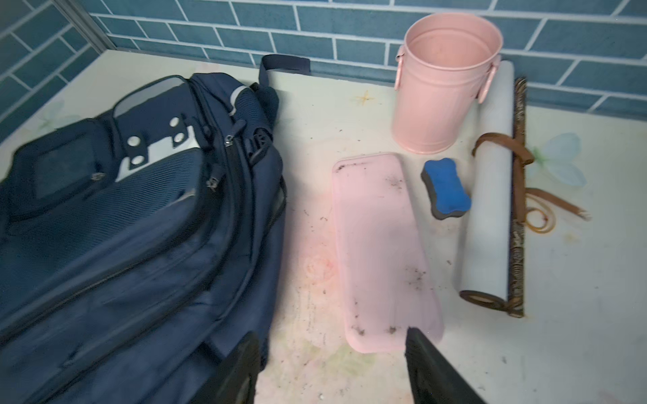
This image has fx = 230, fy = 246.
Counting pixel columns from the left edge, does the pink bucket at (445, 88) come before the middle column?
no
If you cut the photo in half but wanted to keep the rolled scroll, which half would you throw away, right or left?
left
